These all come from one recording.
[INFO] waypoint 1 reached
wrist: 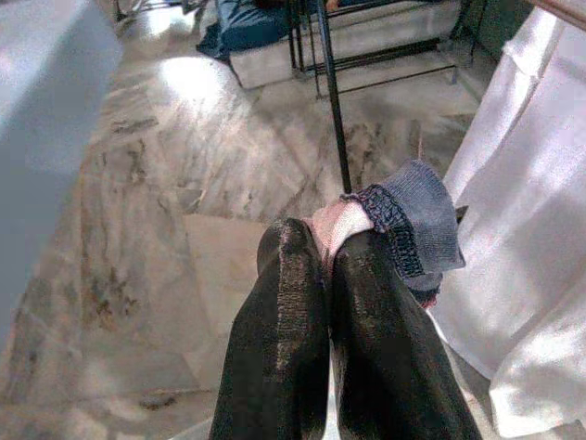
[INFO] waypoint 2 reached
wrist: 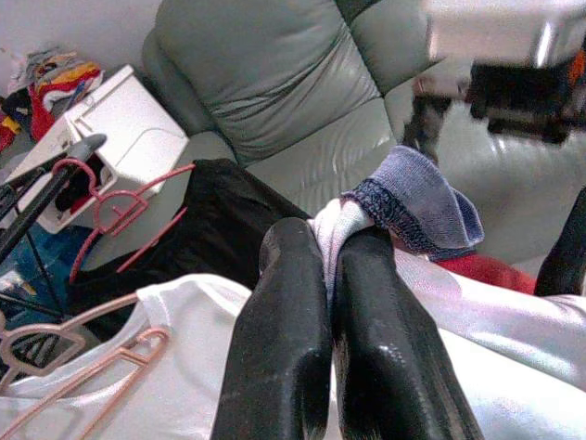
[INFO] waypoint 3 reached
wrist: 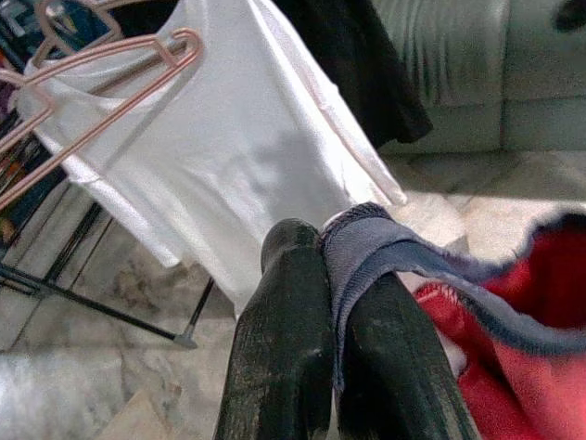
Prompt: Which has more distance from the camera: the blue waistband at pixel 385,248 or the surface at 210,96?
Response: surface at 210,96

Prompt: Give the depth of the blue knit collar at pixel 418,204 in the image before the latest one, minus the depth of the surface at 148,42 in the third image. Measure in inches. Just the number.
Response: -11.1

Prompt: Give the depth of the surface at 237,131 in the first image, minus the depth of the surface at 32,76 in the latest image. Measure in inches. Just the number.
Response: 33.6

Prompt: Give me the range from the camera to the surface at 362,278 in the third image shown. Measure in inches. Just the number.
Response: 2.6

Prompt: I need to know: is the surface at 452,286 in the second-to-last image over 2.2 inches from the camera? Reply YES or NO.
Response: YES

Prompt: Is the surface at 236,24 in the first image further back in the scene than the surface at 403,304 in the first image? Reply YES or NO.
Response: YES

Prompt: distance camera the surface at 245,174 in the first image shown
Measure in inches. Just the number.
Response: 42.8

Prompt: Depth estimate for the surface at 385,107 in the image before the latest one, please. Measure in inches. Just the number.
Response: 39.8

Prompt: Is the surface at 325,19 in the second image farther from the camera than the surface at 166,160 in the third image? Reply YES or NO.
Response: YES

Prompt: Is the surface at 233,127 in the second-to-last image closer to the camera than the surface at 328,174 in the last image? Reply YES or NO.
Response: NO

